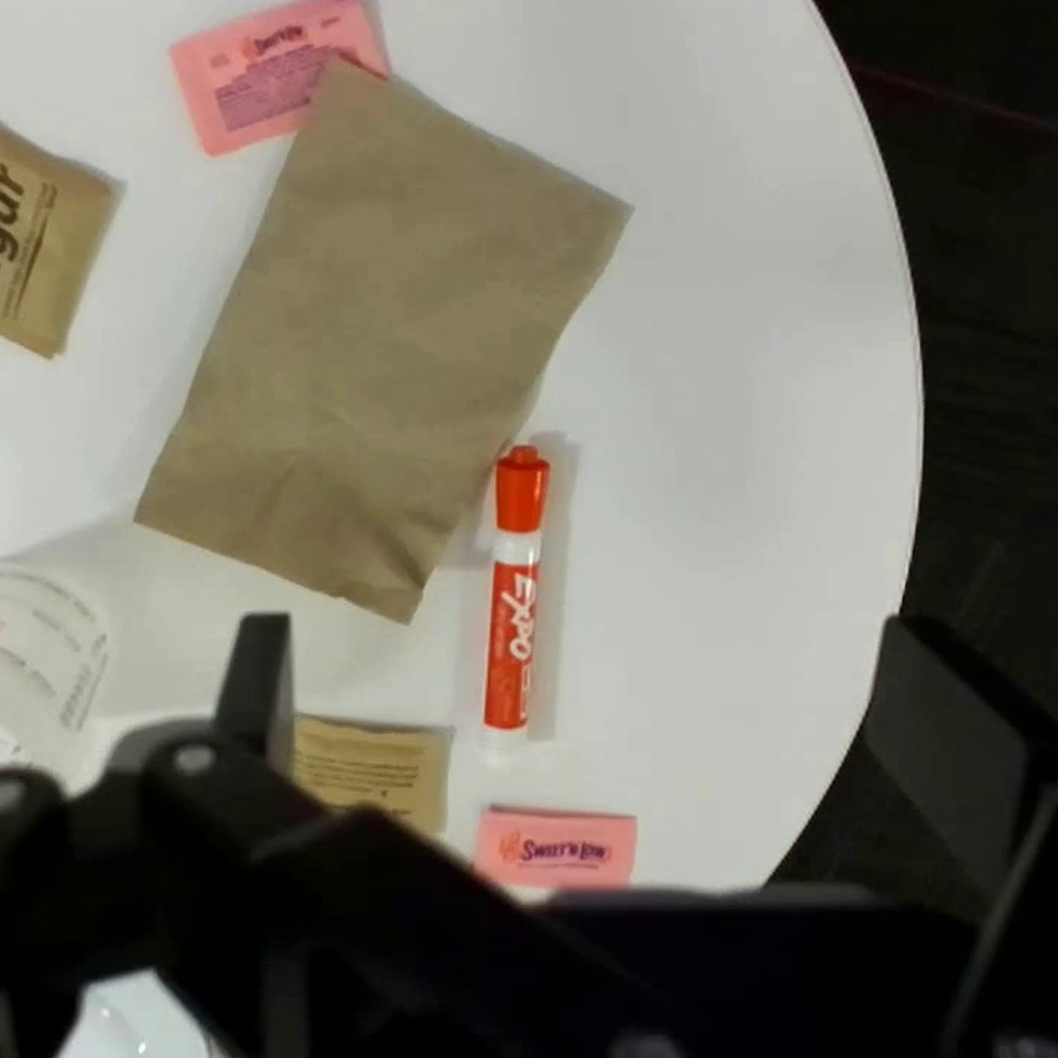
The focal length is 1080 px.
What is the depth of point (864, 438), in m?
0.374
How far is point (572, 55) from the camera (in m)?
0.328
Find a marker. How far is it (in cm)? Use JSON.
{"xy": [522, 468], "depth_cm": 36.0}
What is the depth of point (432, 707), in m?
0.408
